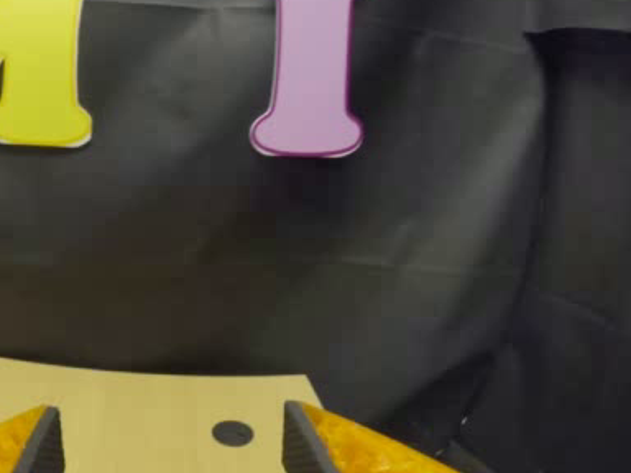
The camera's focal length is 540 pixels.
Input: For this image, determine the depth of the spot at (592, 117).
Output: 76 centimeters
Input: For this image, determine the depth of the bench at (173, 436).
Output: 62 centimeters
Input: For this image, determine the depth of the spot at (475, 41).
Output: 74 centimeters
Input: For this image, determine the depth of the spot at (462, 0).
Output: 72 centimeters
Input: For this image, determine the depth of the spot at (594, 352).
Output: 76 centimeters
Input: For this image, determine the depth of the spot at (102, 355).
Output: 74 centimeters
